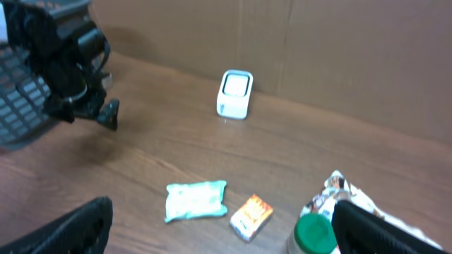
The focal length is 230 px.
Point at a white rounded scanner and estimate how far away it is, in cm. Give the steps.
Position in the image: (233, 99)
Opposite edges: (230, 117), (238, 70)
Apparent size = sqrt((238 - 230)^2 + (117 - 70)^2) = 48 px
Real size ≈ 14.6 cm
Depth = focal length * real size / apparent size = 230 * 14.6 / 48 = 70.0 cm
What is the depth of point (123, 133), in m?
0.641
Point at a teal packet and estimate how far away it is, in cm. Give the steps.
Position in the image: (195, 198)
Opposite edges: (166, 203), (222, 199)
Apparent size = sqrt((222 - 166)^2 + (203 - 199)^2) = 56 px
Real size ≈ 11.6 cm
Depth = focal length * real size / apparent size = 230 * 11.6 / 56 = 47.6 cm
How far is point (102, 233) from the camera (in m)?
0.088
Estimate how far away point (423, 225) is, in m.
0.449
